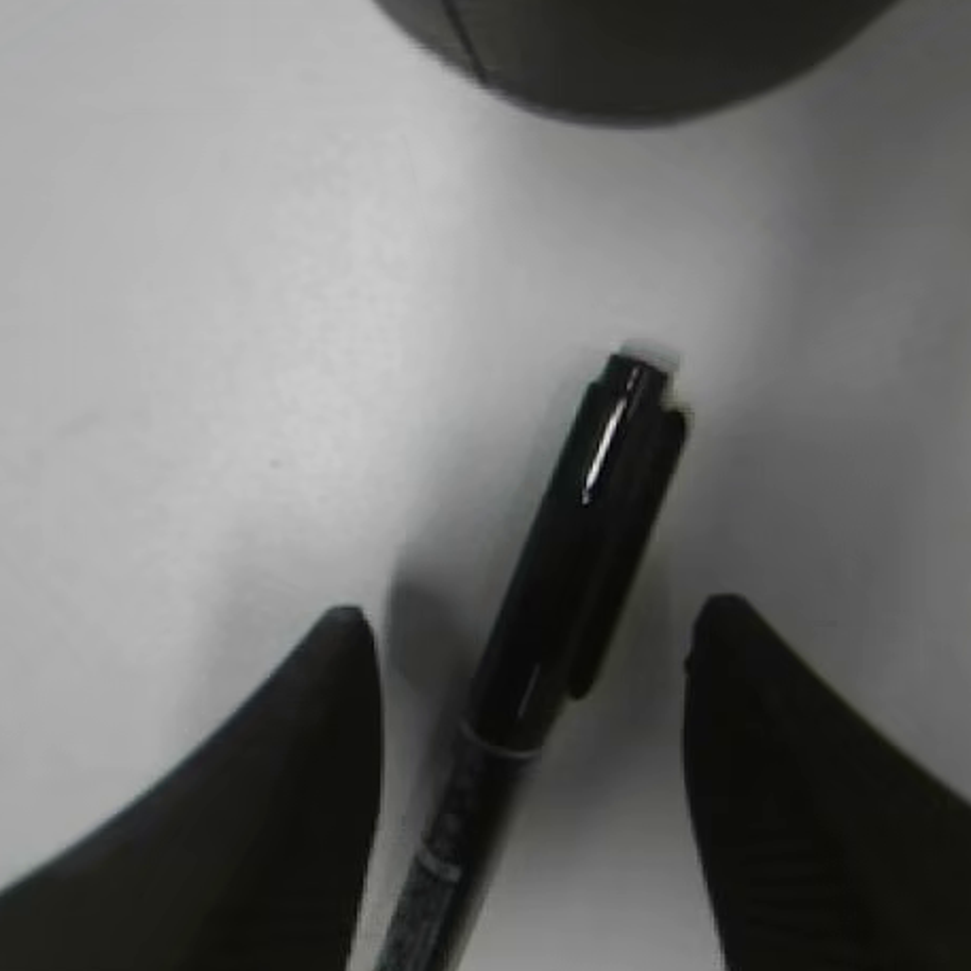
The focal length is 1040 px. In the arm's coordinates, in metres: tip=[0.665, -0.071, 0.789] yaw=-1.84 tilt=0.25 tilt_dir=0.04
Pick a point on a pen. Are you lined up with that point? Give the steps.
Pen: at (538, 636)
Where the gripper would land: (537, 674)
Error right in the picture ~ 0.000 m
Error up in the picture ~ 0.005 m
Picture right, in the arm's axes = (cos(yaw), sin(yaw)) = (cos(-1.84), sin(-1.84)) = (-0.266, -0.964)
Picture up, in the arm's axes = (-sin(yaw), cos(yaw)) = (0.964, -0.266)
Move = error right * picture right + error up * picture up = 0.000 * (-0.266, -0.964) + 0.005 * (0.964, -0.266) = (0.005, -0.001) m
New position = tip + move = (0.665, -0.071) + (0.005, -0.001) = (0.670, -0.072) m
Length of the move = sqrt(0.005**2 + (-0.001)**2) = 0.005 m
Lined up (within 0.02 m)? 0.005 < 0.02, so yes
